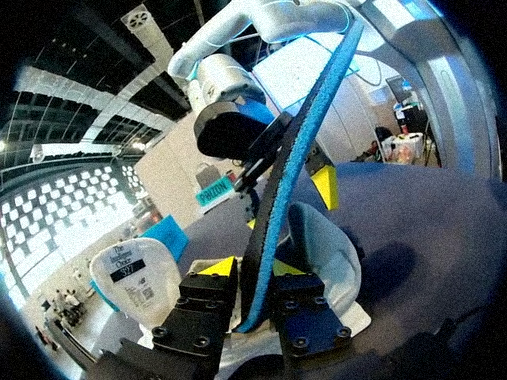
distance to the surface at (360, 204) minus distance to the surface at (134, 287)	15.1 centimetres
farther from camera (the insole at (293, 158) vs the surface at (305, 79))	the surface at (305, 79)
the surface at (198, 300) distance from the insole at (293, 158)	7.6 centimetres
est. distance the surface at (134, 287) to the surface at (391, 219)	30.8 centimetres
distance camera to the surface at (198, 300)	6.3 centimetres
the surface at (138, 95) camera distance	374.6 centimetres
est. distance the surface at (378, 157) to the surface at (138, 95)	632.8 centimetres
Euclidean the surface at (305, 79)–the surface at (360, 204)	175.6 centimetres
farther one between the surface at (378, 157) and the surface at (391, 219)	the surface at (378, 157)
